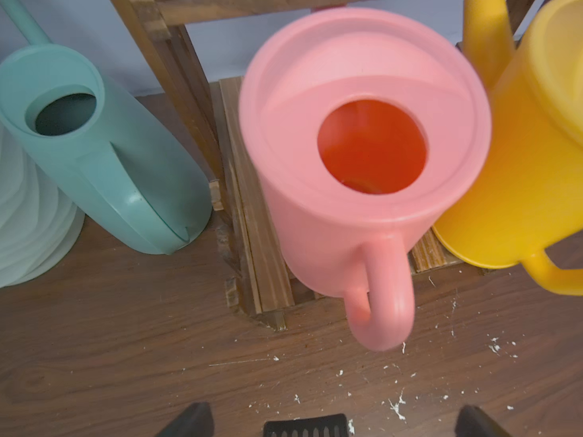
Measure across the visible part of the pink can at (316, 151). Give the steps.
True size: about 7.3 cm
Edge pixels: (240, 118), (447, 208)
Size in the image = sqrt((447 - 240)^2 + (208 - 118)^2) = 226 px
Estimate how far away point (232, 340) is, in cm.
32.6
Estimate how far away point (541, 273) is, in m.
0.185
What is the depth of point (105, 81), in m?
0.223
